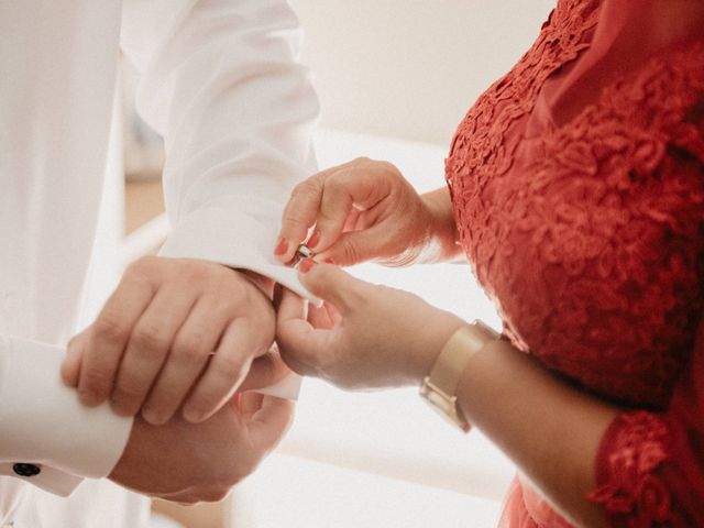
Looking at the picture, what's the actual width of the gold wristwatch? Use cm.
1.6 cm
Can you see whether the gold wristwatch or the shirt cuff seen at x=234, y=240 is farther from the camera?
the shirt cuff
